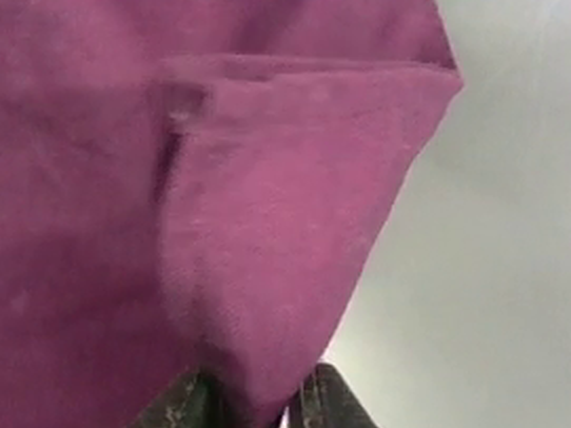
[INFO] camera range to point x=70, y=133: 0.273 metres
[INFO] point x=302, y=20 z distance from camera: 0.289 metres
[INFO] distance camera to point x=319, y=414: 0.109 metres
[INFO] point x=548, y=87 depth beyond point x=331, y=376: 0.178 metres
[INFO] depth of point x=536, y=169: 0.315 metres
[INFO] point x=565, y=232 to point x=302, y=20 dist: 0.124 metres
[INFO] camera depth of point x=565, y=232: 0.307 metres
